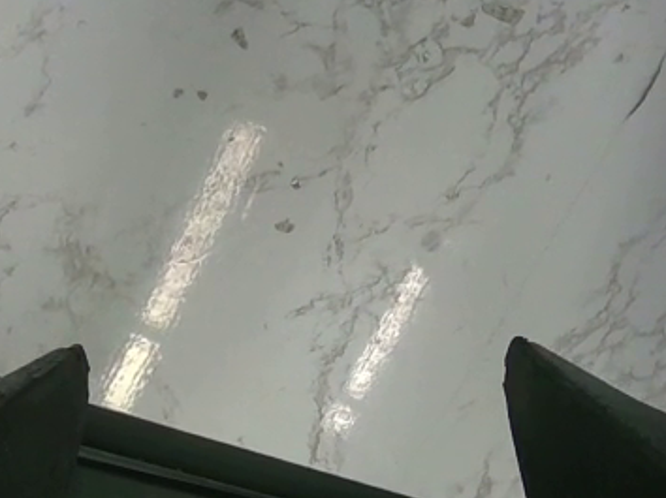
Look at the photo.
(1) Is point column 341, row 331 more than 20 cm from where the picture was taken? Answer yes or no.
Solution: yes
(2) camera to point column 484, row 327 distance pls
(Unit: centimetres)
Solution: approximately 48.7 cm
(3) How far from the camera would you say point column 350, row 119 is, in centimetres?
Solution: approximately 40.4 cm
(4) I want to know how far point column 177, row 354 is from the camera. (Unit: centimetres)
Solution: approximately 41.8 cm
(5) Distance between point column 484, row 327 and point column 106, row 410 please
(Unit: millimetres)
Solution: approximately 244 mm
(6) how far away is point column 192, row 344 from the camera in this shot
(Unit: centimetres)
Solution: approximately 41.9 cm
